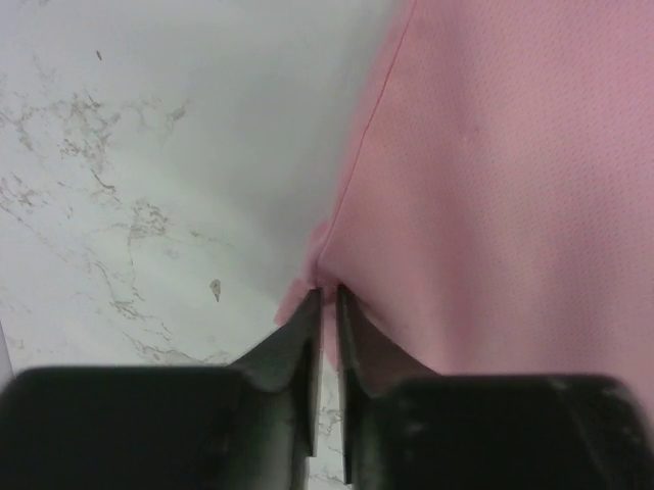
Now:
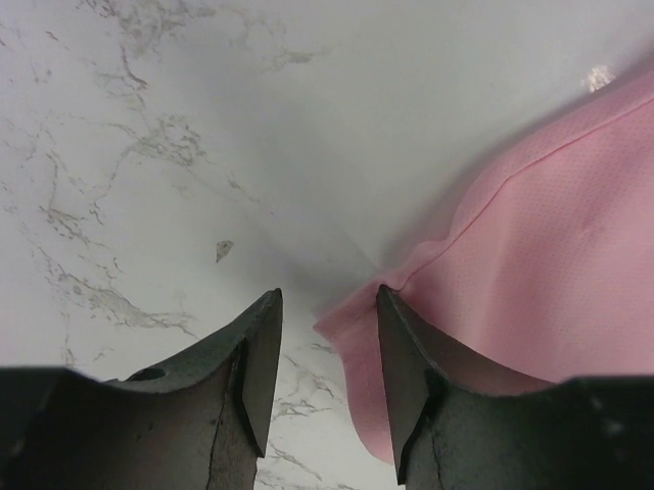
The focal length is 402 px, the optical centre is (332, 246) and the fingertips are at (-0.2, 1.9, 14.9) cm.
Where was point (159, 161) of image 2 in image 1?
[148, 238]
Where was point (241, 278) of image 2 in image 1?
[239, 307]
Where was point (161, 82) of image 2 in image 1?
[120, 181]
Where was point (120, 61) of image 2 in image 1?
[95, 180]
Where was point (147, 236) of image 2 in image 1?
[170, 298]
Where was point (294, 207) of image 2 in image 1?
[239, 232]
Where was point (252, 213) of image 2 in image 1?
[217, 251]
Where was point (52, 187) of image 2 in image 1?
[108, 285]
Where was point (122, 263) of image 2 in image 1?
[168, 326]
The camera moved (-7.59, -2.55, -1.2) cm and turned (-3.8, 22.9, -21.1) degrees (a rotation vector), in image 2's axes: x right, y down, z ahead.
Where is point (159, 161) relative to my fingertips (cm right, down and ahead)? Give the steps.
In image 1: (148, 238)
Lens distortion: small
Corrected for the turn = (148, 238) rotated by (3.8, -22.9, 21.1) degrees = (-76, 79)
Parallax in x = -76 - 159 = -235 px
Pixels from centre = -76 - 332 = -408 px
Depth = (focal length * move right - pixels from centre * move ahead) / parallax = (402 * (-7.59) - (-408) * (-1.2)) / (-235) = (-3051.18 - 489.6) / (-235) = -3540.78 / (-235) = 15.1 cm
Right of the camera = (x - centre x) * depth / focal length = (159 - 332) * 15.1 / 402 = -6.5 cm
Down from the camera = (y - centre y) * depth / focal length = (161 - 246) * 15.1 / 402 = -3.2 cm
Offset = (right, down, depth) - fingertips = (-6.5, -3.2, 15.1) - (-0.2, 1.9, 14.9) = (-6.3, -5.1, 0.2) cm
Would closing now pinch that exact spot? no
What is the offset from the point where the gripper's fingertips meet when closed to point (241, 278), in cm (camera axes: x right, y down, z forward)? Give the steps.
In image 1: (239, 307)
Lens distortion: small
Corrected for the turn = (239, 307) rotated by (3.8, -22.9, 21.1) degrees = (30, 211)
Parallax in x = 30 - 241 = -211 px
Pixels from centre = 30 - 332 = -302 px
Depth = (focal length * move right - pixels from centre * move ahead) / parallax = (402 * (-7.59) - (-302) * (-1.2)) / (-211) = (-3051.18 - 362.4) / (-211) = -3413.58 / (-211) = 16.2 cm
Right of the camera = (x - centre x) * depth / focal length = (241 - 332) * 16.2 / 402 = -3.7 cm
Down from the camera = (y - centre y) * depth / focal length = (278 - 246) * 16.2 / 402 = 1.3 cm
Offset = (right, down, depth) - fingertips = (-3.7, 1.3, 16.2) - (-0.2, 1.9, 14.9) = (-3.5, -0.6, 1.3) cm
Would closing now pinch that exact spot? maybe
